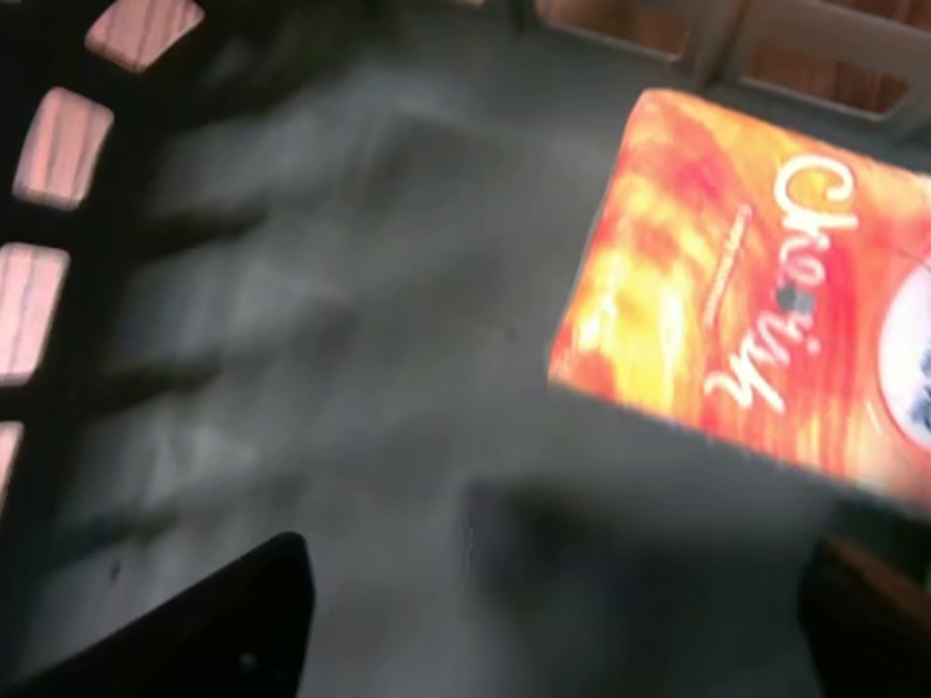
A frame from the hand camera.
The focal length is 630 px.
The alignment correction needed for the orange packet at <813, 287> in the gripper's own frame is five centimetres right and three centimetres up.
In the pointing direction, the distance still to close between the jaws and the orange packet at <813, 287> is three centimetres.
